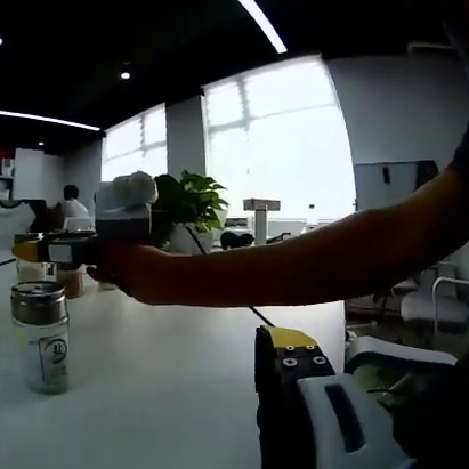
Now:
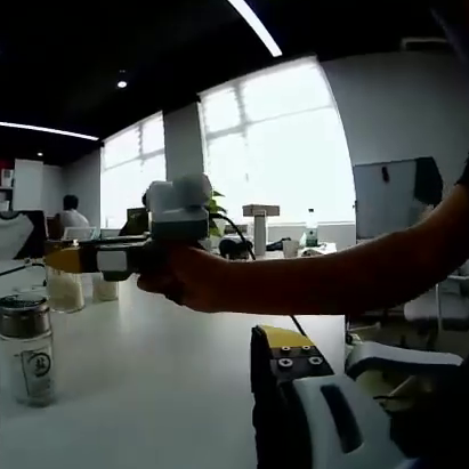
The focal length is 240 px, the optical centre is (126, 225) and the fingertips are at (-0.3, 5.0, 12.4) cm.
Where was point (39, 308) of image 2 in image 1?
[56, 295]
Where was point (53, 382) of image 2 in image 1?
[66, 370]
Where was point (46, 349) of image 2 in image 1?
[63, 336]
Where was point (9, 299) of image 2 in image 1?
[26, 286]
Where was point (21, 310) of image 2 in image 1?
[38, 297]
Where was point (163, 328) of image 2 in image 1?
[167, 320]
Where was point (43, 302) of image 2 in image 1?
[61, 289]
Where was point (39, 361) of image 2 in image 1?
[56, 347]
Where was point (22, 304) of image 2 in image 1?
[40, 290]
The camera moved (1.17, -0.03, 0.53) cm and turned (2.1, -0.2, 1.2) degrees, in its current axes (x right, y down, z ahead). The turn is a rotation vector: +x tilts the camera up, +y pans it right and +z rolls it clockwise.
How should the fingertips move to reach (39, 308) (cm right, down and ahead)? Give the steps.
Match in image 1: (56, 295)
Lens distortion: too large to triangulate
Depth by eye ≈ 15.6 cm
Right of the camera ≈ -6.2 cm
Down from the camera ≈ 5.9 cm
Offset = (right, down, depth) - fingertips = (-6.2, 5.9, 15.6) - (-0.3, 5.0, 12.4) = (-5.9, 0.9, 3.2) cm
Between the fingers? no
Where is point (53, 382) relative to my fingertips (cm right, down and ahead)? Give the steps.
Match in image 1: (66, 370)
Lens distortion: too large to triangulate
Depth by eye ≈ 15.3 cm
Right of the camera ≈ -5.8 cm
Down from the camera ≈ 12.4 cm
Offset = (right, down, depth) - fingertips = (-5.8, 12.4, 15.3) - (-0.3, 5.0, 12.4) = (-5.5, 7.4, 2.9) cm
Between the fingers? no
